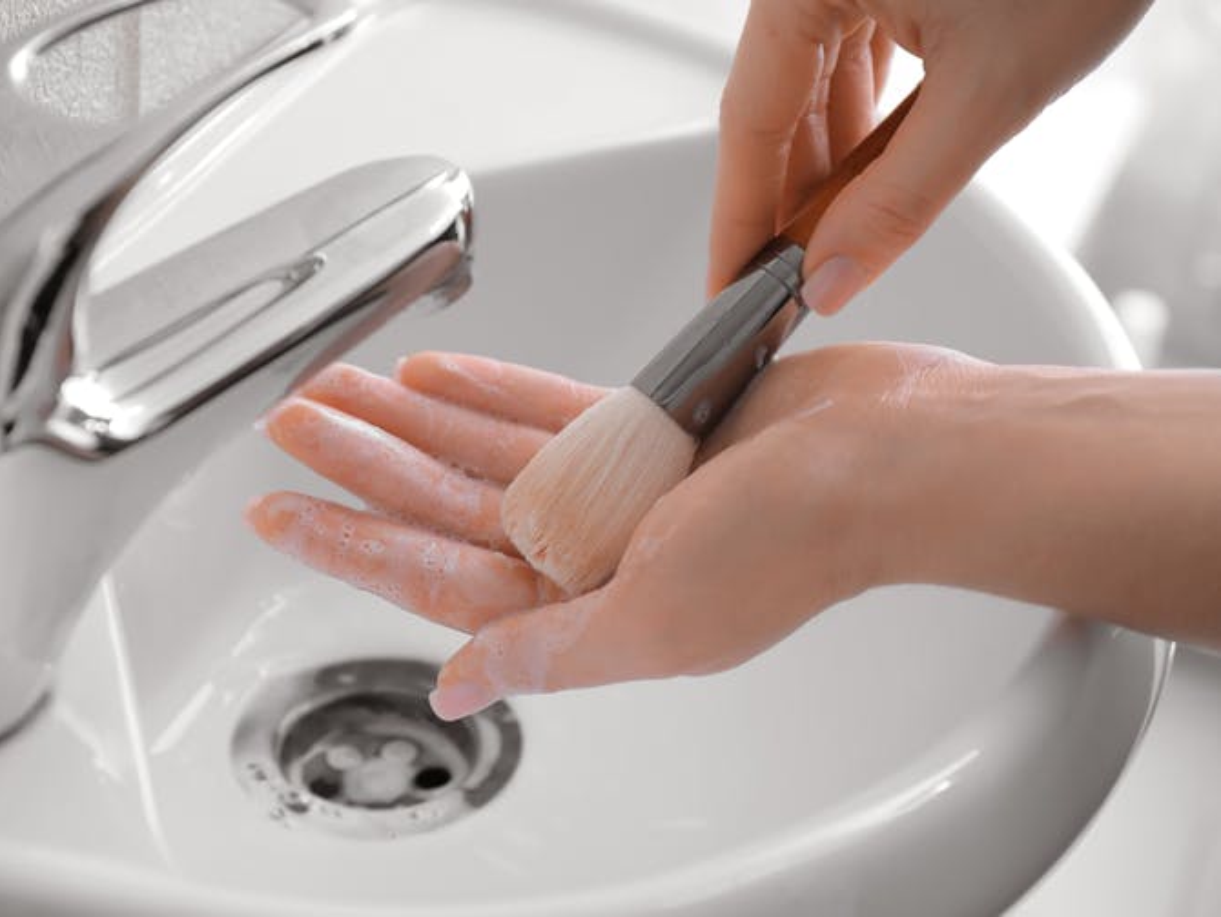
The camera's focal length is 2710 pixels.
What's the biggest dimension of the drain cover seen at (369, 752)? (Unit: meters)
Roughly 0.070 m.
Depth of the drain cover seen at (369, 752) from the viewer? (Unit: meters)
Roughly 0.662 m.
